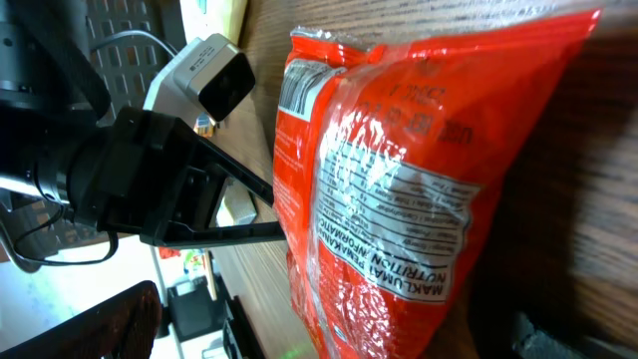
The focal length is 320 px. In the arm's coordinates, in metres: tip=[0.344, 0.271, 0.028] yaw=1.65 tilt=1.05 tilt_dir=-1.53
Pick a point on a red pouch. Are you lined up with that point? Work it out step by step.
Red pouch: pixel (406, 118)
Spot straight below the gripper: (326, 292)
Gap right in the picture ≈ 0.017 m
Gap up in the picture ≈ 0.056 m
Picture right, in the arm's axes = (cos(yaw), sin(yaw)) = (cos(1.65), sin(1.65)) = (-0.079, 0.997)
Picture up, in the arm's axes = (-sin(yaw), cos(yaw)) = (-0.997, -0.079)
Move = gap right · picture right + gap up · picture up = 0.017 · (-0.079, 0.997) + 0.056 · (-0.997, -0.079) = (-0.057, 0.013) m
Target = tip + move = (0.344, 0.271) + (-0.057, 0.013) = (0.287, 0.284) m
Distance to move = √((-0.057)² + 0.013²) = 0.058 m
Lined up (within 0.02 m)? 0.058 ≥ 0.02, so no
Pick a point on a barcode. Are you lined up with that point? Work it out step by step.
Barcode: pixel (309, 74)
Spot straight below the gripper: (326, 292)
Gap right in the picture ≈ -0.030 m
Gap up in the picture ≈ 0.061 m
Picture right, in the arm's axes = (cos(yaw), sin(yaw)) = (cos(1.65), sin(1.65)) = (-0.079, 0.997)
Picture up, in the arm's axes = (-sin(yaw), cos(yaw)) = (-0.997, -0.079)
Move = gap right · picture right + gap up · picture up = -0.030 · (-0.079, 0.997) + 0.061 · (-0.997, -0.079) = (-0.058, -0.035) m
Target = tip + move = (0.344, 0.271) + (-0.058, -0.035) = (0.286, 0.236) m
Distance to move = √((-0.058)² + (-0.035)²) = 0.068 m
Lined up (within 0.02 m)? 0.068 ≥ 0.02, so no
